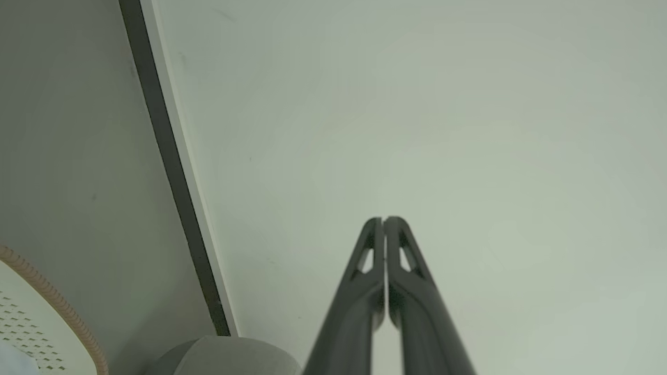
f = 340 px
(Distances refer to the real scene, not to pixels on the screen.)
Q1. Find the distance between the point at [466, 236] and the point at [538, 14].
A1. About 0.471 m.

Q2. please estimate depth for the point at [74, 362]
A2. About 0.441 m.

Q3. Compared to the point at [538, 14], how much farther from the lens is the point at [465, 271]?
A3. About 0.243 m.

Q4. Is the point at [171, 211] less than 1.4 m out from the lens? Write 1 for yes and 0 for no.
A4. 1

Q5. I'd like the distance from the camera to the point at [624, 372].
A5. About 0.871 m.

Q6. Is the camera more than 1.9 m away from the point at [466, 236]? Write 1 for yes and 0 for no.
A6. 0

